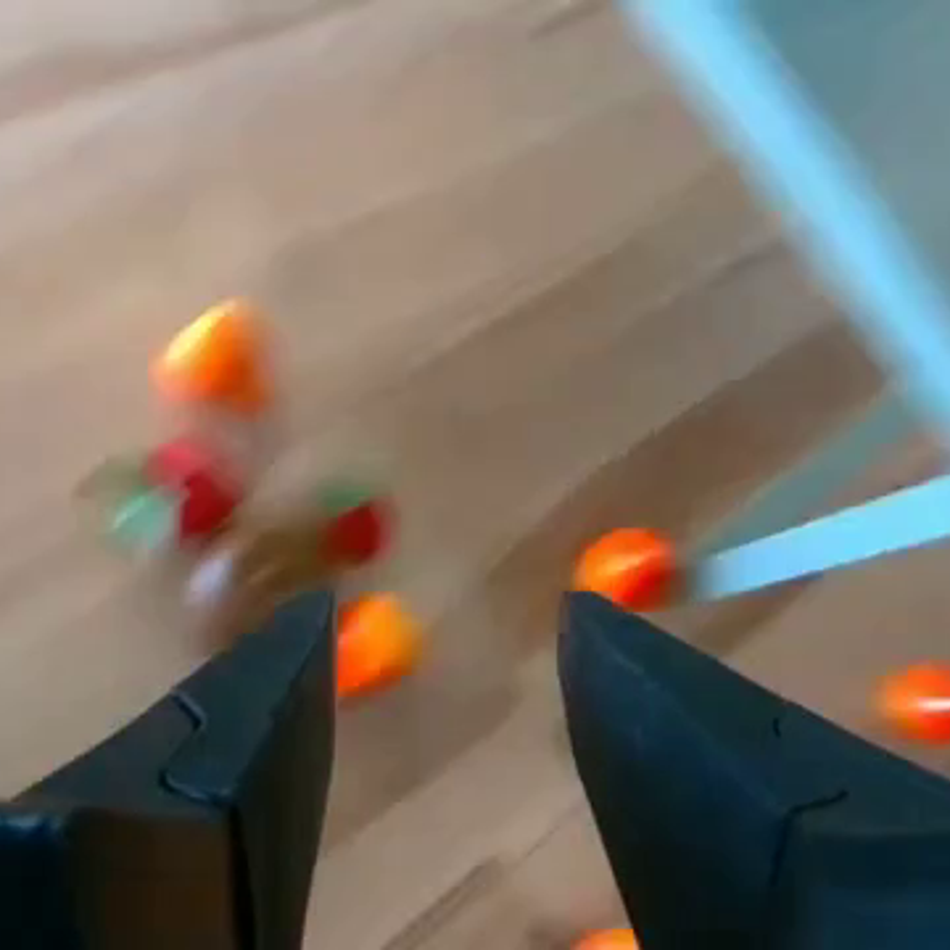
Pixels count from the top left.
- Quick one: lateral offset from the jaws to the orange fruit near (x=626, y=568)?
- 8.1 cm to the right
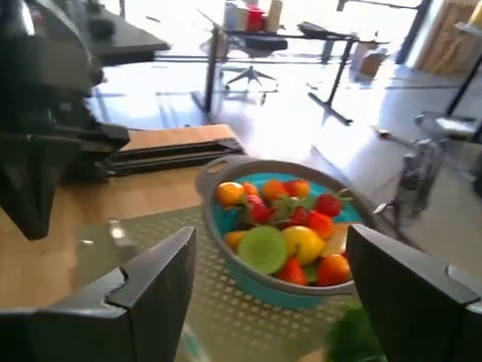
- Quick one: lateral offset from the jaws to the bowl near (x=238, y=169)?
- 2.1 cm to the left
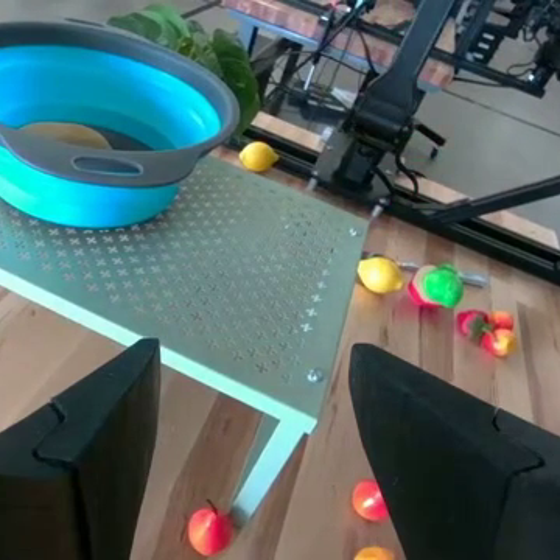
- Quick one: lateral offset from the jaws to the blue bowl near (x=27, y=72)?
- 15.0 cm to the left
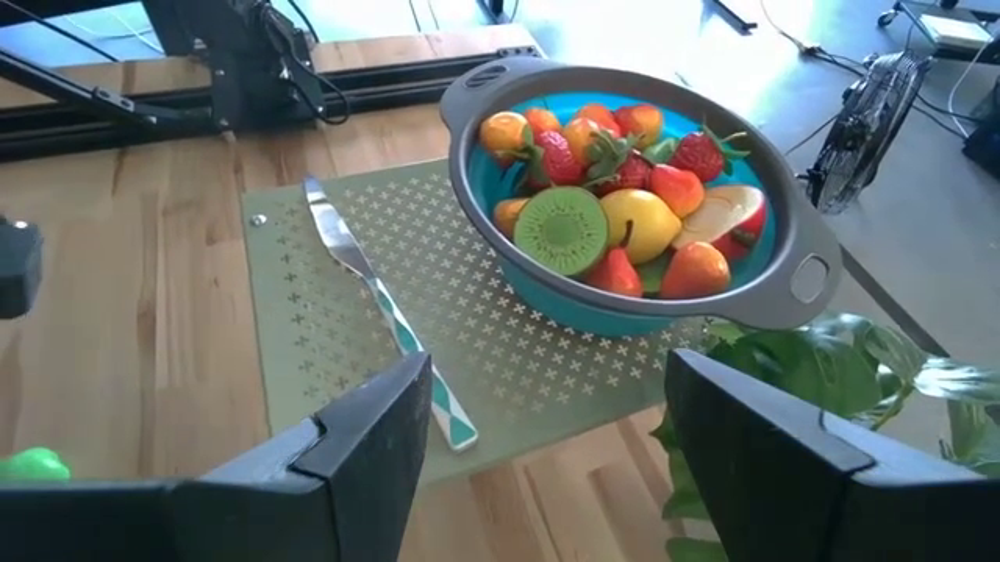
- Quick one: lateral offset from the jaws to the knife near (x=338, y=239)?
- 12.3 cm to the left
